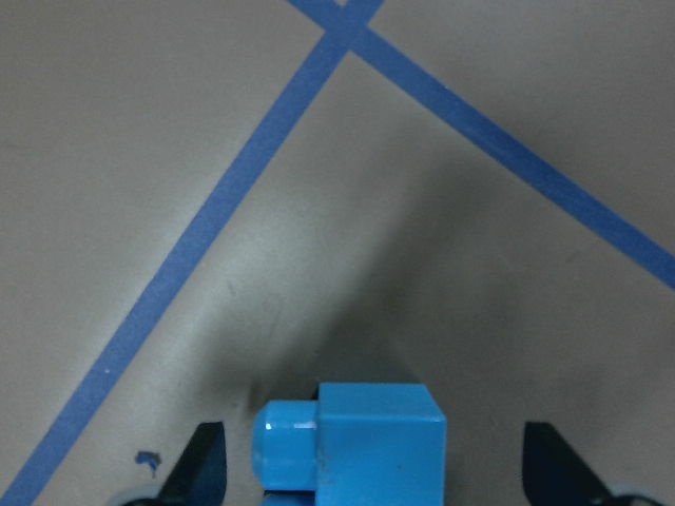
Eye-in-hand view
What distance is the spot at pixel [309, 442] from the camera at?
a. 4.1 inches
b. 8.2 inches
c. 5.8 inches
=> c
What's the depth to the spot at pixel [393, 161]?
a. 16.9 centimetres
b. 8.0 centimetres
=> a
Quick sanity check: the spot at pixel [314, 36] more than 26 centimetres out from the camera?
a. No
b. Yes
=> a
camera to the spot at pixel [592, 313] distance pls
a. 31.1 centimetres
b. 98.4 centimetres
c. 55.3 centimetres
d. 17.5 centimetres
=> d
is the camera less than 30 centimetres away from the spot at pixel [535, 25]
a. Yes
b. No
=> a
